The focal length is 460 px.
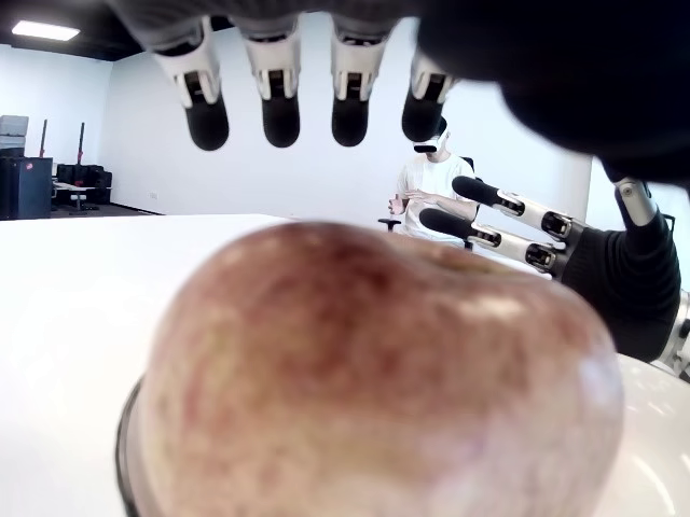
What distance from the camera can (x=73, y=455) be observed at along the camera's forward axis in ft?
0.351

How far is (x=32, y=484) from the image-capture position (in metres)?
0.086

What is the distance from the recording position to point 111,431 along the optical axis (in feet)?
0.416

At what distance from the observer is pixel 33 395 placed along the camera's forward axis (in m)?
0.130

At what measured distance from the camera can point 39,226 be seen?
458 millimetres
